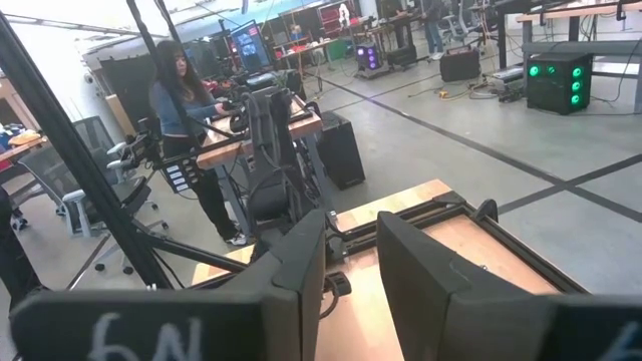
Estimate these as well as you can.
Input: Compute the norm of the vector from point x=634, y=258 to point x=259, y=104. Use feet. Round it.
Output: 6 feet
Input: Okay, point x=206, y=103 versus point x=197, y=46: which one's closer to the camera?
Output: point x=206, y=103
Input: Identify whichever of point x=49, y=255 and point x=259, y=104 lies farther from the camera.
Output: point x=49, y=255
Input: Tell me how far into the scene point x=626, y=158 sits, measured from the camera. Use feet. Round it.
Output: 7 feet
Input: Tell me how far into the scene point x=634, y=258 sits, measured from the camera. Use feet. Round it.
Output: 5 feet
